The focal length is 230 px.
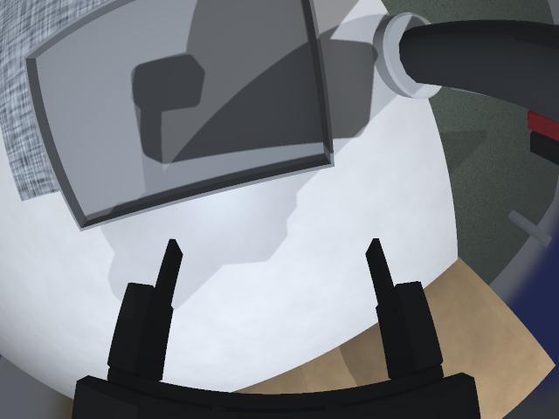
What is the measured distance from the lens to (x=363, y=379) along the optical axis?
342mm

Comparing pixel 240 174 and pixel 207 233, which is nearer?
pixel 240 174

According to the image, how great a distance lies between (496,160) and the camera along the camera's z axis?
4.800ft

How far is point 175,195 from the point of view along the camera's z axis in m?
0.20

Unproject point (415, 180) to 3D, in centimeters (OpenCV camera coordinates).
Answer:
(16.5, -3.6, 25.1)

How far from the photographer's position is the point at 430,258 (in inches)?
13.28

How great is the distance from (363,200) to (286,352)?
314 millimetres

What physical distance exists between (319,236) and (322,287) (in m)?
0.09

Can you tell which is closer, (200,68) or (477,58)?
(477,58)

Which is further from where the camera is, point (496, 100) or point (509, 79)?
point (496, 100)

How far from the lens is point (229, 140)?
0.19 metres

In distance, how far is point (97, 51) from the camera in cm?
12.1

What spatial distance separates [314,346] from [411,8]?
5.211 ft

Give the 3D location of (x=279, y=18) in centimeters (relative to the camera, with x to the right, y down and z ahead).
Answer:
(0.0, -15.3, 14.4)

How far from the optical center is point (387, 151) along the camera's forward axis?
0.23 meters

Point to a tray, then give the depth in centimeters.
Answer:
(178,102), 16.2 centimeters

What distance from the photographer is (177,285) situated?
0.832 ft

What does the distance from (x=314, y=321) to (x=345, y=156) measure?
26.2cm
